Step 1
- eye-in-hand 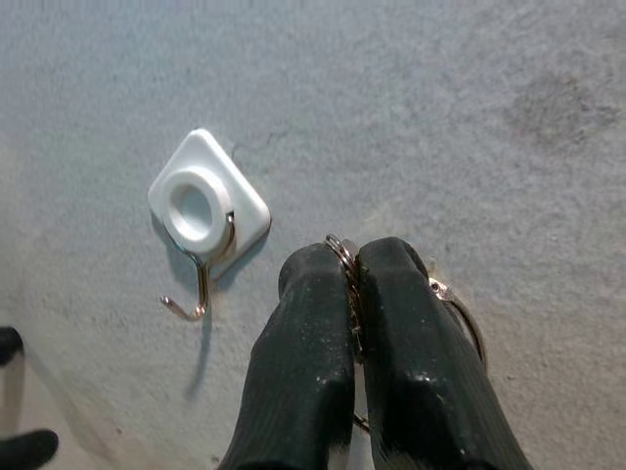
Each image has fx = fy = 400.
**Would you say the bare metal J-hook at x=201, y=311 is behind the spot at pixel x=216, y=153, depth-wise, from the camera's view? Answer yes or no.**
yes

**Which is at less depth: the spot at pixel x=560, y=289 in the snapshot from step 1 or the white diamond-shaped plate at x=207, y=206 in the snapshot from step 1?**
the spot at pixel x=560, y=289 in the snapshot from step 1

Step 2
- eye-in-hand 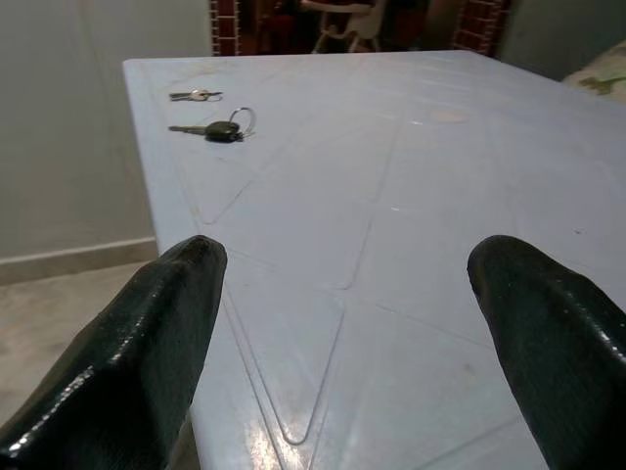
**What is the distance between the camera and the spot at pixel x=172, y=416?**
approx. 7.1 centimetres

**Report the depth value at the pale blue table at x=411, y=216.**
approx. 31.4 centimetres

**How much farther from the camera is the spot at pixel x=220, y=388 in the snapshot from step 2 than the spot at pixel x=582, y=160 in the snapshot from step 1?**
8.9 centimetres

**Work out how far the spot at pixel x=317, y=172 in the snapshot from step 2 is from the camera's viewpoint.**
approx. 36.6 centimetres

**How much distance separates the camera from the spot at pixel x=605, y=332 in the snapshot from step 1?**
approx. 9.6 centimetres

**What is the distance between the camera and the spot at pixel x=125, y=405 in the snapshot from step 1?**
approx. 20.3 centimetres

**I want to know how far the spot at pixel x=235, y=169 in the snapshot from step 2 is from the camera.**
approx. 35.8 centimetres

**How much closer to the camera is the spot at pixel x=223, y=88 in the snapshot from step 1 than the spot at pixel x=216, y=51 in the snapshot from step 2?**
90.4 centimetres

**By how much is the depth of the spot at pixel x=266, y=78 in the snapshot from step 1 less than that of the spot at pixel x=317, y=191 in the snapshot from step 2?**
21.5 centimetres

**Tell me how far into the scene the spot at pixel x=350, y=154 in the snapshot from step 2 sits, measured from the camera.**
approx. 40.5 centimetres

